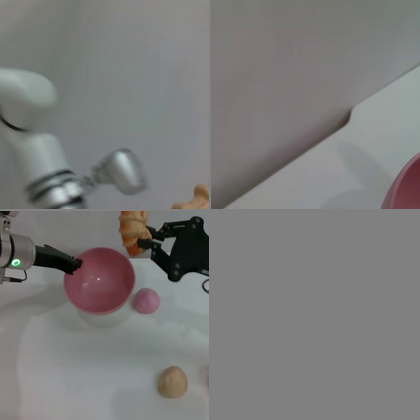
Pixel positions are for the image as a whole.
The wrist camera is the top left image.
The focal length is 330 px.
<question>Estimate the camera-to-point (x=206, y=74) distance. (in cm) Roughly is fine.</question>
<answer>70 centimeters.</answer>
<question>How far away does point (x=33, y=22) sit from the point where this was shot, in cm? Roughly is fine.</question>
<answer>85 centimeters.</answer>
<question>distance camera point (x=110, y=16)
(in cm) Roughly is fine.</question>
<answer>82 centimeters.</answer>
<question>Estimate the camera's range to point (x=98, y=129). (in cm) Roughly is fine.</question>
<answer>77 centimeters.</answer>
